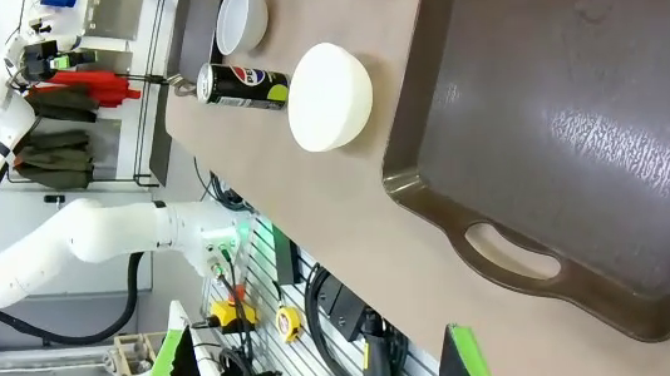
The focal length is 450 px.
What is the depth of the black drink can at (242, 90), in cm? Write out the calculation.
Physical size ≈ 4.9 cm
Opposite edges: (241, 105), (244, 68)
Size in pixels = √((244 − 241)² + (105 − 68)²) = 37 px
Depth = focal length × physical size / size in pixels = 450 × 4.9 / 37 = 59.6 cm
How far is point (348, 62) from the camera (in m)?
0.414
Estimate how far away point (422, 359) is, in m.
0.593
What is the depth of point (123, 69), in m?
3.897
